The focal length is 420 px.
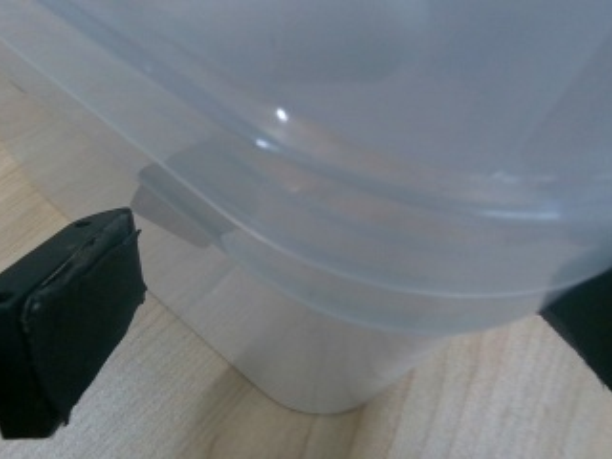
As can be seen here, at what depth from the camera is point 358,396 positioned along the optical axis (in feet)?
0.407

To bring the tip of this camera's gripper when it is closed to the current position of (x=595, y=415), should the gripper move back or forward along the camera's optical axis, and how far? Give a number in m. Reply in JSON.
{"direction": "forward", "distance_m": 0.022}

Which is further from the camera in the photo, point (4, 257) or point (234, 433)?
point (4, 257)

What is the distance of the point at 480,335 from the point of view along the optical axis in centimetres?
14.6

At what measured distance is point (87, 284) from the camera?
0.070 meters

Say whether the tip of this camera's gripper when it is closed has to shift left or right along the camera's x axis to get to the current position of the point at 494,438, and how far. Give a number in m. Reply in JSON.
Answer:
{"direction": "right", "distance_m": 0.049}

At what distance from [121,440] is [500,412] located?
11.5 centimetres

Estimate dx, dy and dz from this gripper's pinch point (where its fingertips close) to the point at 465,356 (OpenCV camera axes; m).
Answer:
(0.045, 0.041, 0.029)

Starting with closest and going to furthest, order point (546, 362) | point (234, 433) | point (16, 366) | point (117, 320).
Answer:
point (16, 366)
point (117, 320)
point (234, 433)
point (546, 362)

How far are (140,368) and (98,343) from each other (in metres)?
0.063

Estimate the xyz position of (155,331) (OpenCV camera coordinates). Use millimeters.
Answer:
(-49, 34, 135)

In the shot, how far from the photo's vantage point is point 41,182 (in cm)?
15.5

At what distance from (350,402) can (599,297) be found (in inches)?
3.11

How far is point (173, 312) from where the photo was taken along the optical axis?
13.7 centimetres

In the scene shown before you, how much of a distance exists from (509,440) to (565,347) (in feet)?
0.138

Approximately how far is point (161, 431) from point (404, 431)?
72mm

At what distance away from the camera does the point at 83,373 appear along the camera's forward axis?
6.9 centimetres

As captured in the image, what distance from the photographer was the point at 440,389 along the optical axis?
0.439 feet

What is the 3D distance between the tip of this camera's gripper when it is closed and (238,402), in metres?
0.060

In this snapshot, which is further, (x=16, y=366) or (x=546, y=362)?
(x=546, y=362)

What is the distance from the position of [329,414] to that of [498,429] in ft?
0.174

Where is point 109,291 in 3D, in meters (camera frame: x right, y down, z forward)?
(-0.036, 0.011, 0.075)

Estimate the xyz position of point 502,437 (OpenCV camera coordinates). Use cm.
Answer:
(6.1, 6.4, 12.8)

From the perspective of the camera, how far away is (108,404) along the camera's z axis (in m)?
0.122

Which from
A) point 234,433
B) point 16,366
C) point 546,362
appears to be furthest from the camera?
point 546,362

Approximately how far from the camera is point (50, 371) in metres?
0.061
